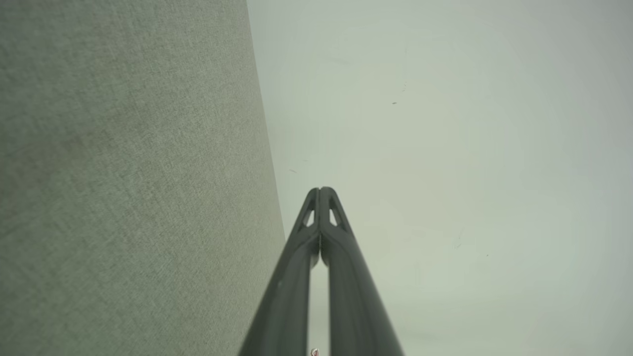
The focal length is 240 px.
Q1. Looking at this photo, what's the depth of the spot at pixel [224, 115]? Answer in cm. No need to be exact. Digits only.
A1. 30

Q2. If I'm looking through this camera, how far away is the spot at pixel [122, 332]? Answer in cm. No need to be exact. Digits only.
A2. 15

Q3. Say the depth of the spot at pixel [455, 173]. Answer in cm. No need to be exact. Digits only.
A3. 59

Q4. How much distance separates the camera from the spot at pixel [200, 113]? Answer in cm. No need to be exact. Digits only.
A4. 24

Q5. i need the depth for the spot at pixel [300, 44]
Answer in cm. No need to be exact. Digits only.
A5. 48

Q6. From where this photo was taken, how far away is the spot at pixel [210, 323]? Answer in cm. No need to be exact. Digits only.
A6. 26

